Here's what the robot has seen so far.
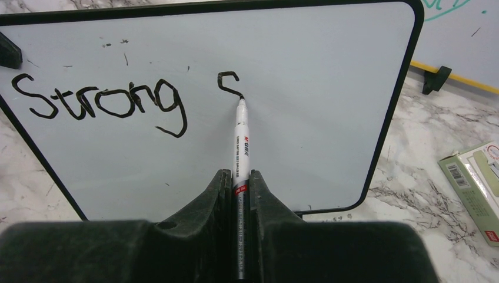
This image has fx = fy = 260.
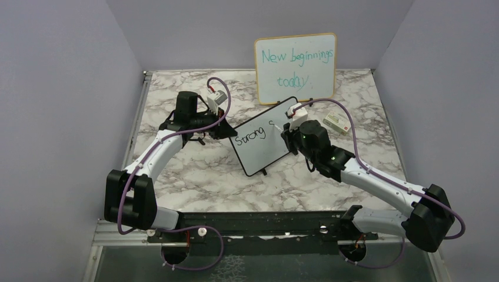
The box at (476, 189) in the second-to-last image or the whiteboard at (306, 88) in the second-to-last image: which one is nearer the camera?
the whiteboard

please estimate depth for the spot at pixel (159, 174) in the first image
about 9.2 inches

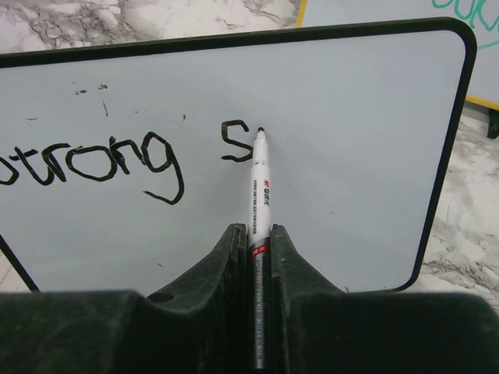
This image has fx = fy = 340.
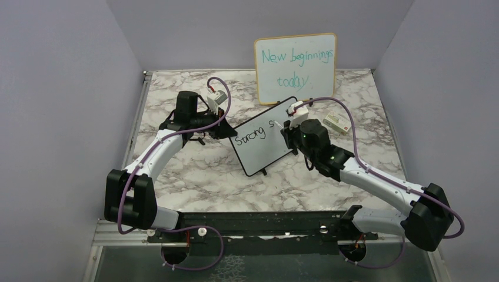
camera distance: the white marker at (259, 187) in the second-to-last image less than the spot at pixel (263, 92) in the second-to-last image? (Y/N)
Y

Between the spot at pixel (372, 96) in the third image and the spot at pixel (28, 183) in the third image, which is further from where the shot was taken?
the spot at pixel (28, 183) in the third image

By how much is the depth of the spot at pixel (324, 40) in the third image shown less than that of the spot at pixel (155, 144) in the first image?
1.9 inches

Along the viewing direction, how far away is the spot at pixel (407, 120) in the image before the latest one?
about 7.6 inches

